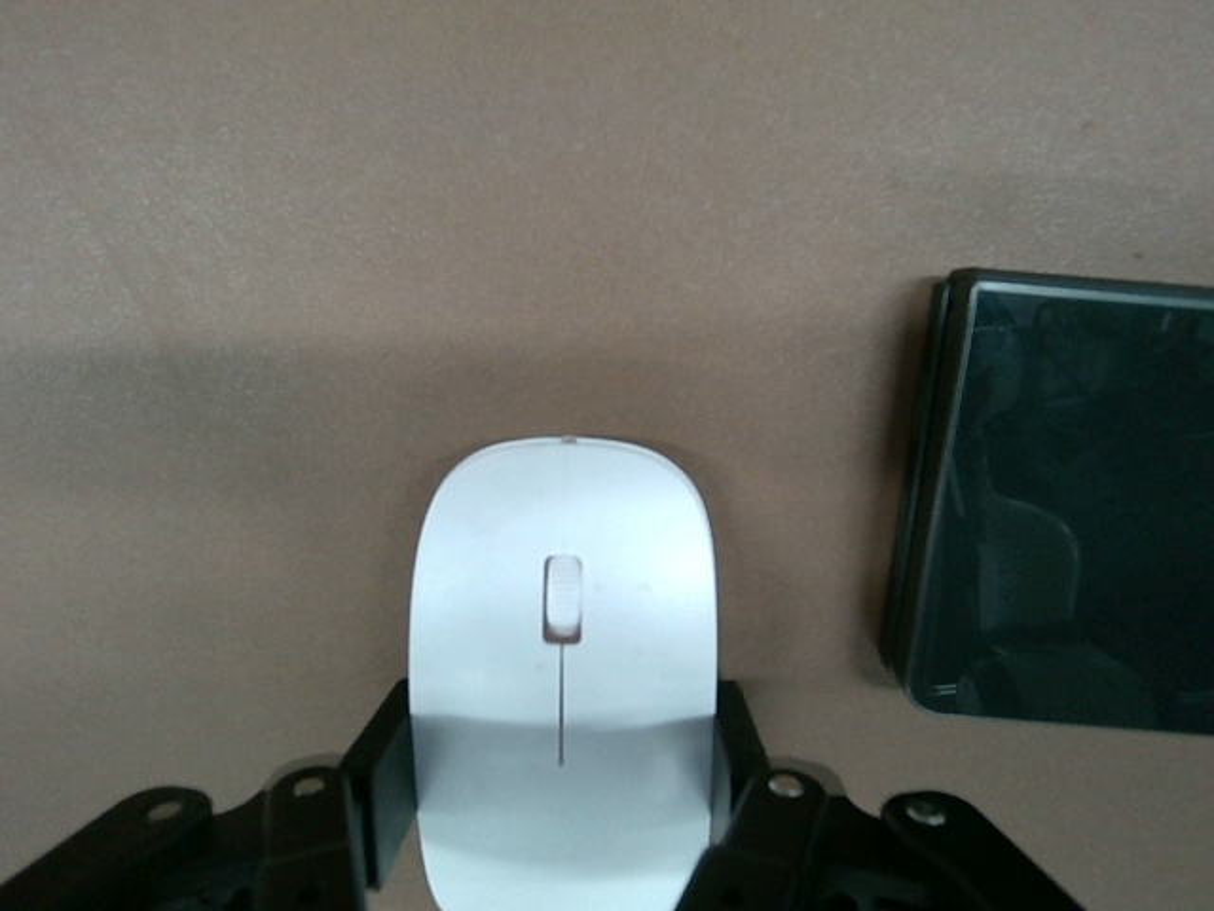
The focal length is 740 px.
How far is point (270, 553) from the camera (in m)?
0.151
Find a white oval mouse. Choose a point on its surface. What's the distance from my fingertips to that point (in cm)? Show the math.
Where the fingertips would meet: at (566, 741), depth ~ 16.4 cm
White oval mouse: at (562, 612), depth ~ 13.6 cm
Forward = object depth - fingertip depth = 13.6 - 16.4 = -2.8 cm
Right of the fingertips ~ 0.1 cm
Down from the fingertips ~ -3.5 cm
Distance = sqrt(forward**2 + right**2 + down**2) = sqrt((-2.8)**2 + 0.1**2 + (-3.5)**2) = 4.5 cm
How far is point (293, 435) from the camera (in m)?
0.146
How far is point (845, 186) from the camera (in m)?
0.134
